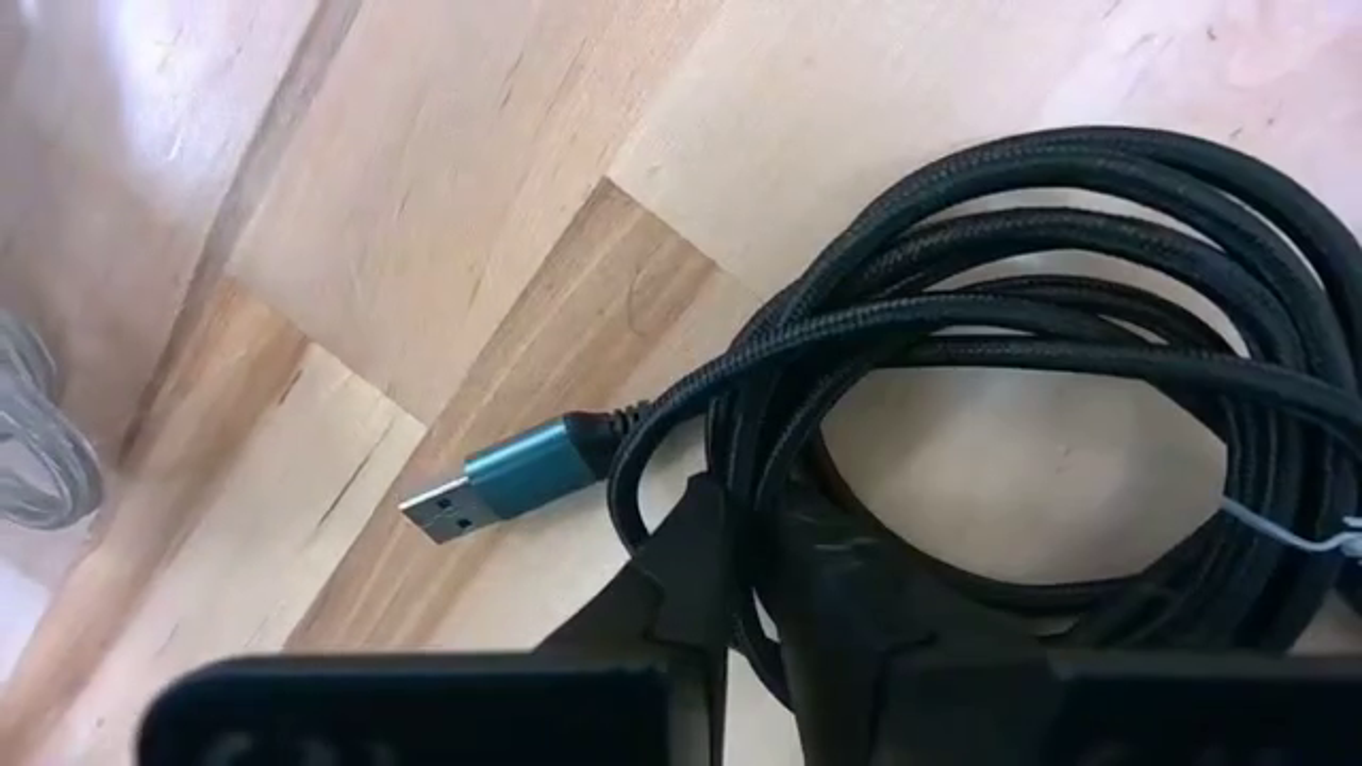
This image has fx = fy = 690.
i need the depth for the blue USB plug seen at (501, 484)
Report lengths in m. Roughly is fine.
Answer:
0.11 metres.
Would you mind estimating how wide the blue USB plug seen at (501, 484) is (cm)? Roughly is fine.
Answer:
1 centimetre or so.
